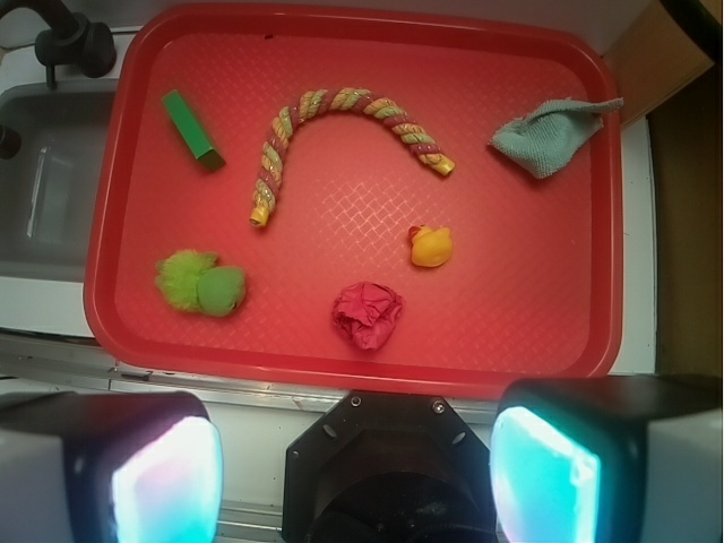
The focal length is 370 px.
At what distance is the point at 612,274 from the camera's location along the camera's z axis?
0.879 ft

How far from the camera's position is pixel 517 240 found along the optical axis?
11.26 inches

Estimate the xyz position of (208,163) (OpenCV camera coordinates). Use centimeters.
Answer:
(-10.3, -8.7, 28.2)

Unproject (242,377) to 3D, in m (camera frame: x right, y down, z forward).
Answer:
(-0.074, 0.073, 0.271)

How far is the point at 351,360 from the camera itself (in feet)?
0.922

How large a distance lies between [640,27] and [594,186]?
0.133m

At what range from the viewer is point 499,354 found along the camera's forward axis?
0.279 metres

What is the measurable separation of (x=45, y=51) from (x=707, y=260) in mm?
545

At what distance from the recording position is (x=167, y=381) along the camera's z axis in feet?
0.934

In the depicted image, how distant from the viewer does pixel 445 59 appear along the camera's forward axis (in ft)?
0.995

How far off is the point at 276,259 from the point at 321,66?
0.166m

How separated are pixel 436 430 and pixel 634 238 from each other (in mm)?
220

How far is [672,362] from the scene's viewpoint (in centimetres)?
26.8

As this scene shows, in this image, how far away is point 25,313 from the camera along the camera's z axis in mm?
295

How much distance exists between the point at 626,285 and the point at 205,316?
0.331 meters

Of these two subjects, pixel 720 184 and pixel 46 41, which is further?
pixel 46 41

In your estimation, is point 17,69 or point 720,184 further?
point 17,69

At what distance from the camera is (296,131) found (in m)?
0.297

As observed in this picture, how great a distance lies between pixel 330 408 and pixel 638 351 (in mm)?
245

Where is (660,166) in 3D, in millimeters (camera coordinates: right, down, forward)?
(261, -91, 285)
